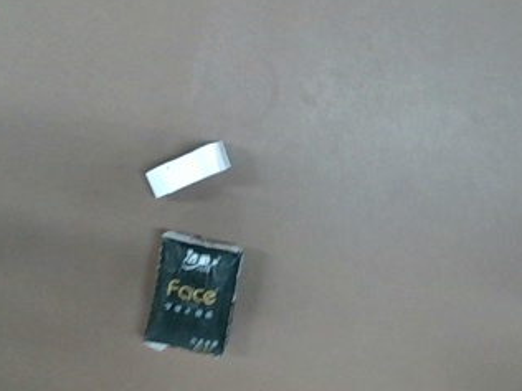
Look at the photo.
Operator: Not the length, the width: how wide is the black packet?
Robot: approximately 5.0 cm
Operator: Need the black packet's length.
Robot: approximately 7.2 cm
